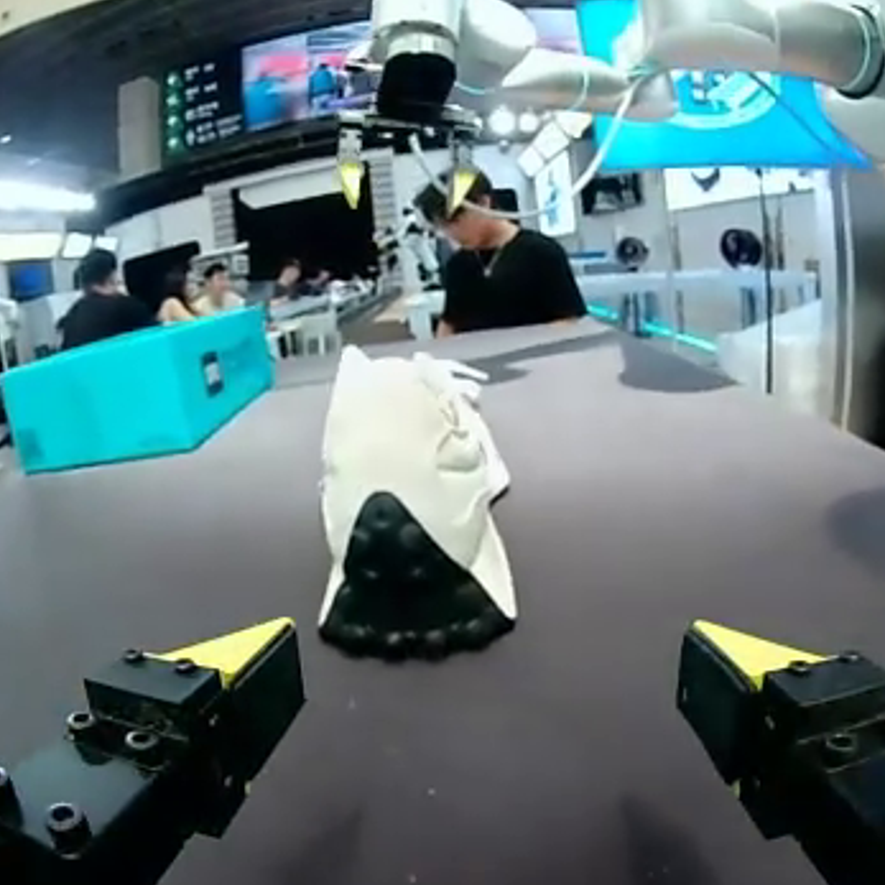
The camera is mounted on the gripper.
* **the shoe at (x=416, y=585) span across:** 7.2 centimetres
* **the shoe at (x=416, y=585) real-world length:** 12.8 centimetres
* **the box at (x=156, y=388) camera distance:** 52.2 centimetres
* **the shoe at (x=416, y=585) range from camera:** 20.7 centimetres
